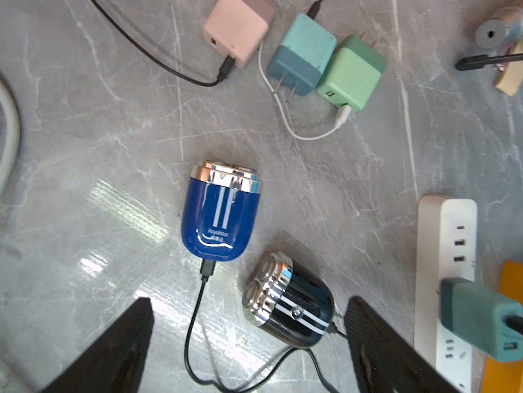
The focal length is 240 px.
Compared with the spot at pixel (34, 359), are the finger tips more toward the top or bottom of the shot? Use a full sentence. The finger tips are closer to the top edge than the spot at pixel (34, 359).
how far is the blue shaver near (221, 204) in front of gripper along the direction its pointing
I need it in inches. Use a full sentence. Measured along the approach axis, the fingertips are short of the blue shaver near (221, 204) by 3.4 inches.
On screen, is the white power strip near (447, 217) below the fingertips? No.
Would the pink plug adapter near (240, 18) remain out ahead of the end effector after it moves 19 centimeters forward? No
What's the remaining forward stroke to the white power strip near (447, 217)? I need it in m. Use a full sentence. Moving straight along its axis, the tool tip reaches the level of the white power strip near (447, 217) after 0.116 meters.
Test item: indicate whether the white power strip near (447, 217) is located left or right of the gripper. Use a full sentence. With respect to the fingers, the white power strip near (447, 217) is located on the right.
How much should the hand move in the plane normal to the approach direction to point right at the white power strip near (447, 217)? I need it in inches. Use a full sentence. The alignment correction needed for the white power strip near (447, 217) in the tool frame is 7.0 inches right and 1.8 inches down.
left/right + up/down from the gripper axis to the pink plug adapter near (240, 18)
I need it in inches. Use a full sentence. To line the gripper up with the pink plug adapter near (240, 18) in its own frame, it should move 0.3 inches left and 4.1 inches up.
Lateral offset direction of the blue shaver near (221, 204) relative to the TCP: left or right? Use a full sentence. Horizontally, the blue shaver near (221, 204) is offset from the gripper to the left.
